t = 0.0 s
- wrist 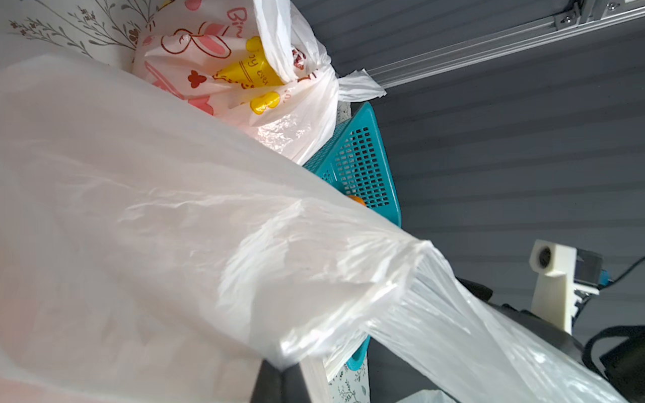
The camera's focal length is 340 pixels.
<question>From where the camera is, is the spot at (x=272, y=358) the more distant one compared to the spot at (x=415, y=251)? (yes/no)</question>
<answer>no</answer>
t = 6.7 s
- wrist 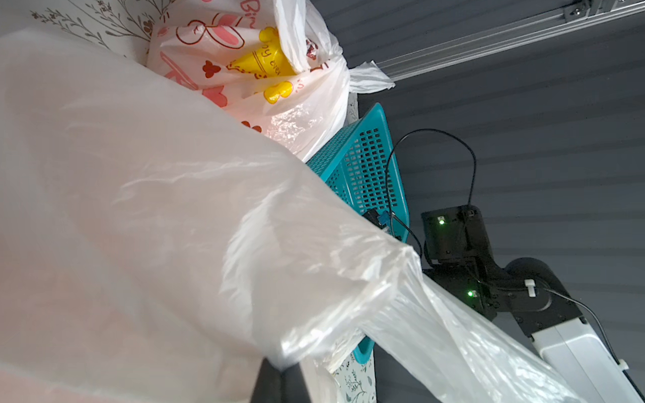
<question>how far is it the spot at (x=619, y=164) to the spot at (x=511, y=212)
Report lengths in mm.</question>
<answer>174 millimeters</answer>
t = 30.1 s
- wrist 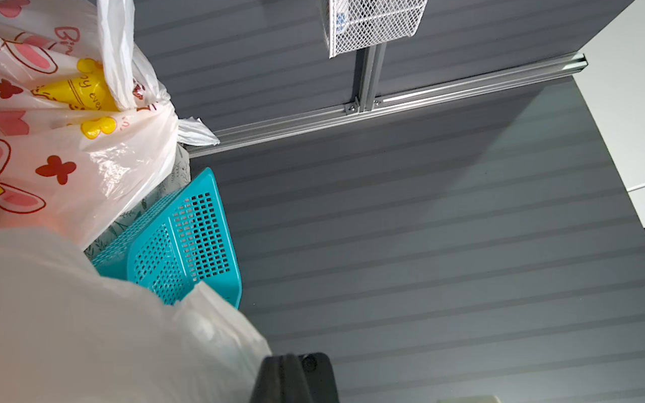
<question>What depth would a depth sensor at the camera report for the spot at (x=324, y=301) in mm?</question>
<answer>757 millimeters</answer>
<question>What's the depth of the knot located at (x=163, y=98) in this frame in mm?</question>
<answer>309 millimeters</answer>
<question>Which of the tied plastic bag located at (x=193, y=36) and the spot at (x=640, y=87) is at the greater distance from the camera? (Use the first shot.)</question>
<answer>the spot at (x=640, y=87)</answer>
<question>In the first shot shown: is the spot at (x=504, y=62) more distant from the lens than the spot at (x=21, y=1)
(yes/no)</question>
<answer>yes</answer>
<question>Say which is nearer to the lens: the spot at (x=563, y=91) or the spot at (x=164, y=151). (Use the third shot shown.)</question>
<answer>the spot at (x=164, y=151)</answer>
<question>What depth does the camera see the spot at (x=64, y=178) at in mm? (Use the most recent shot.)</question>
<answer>242 millimeters</answer>
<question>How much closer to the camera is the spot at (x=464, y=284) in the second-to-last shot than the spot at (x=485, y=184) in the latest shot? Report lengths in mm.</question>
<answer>376 millimeters</answer>
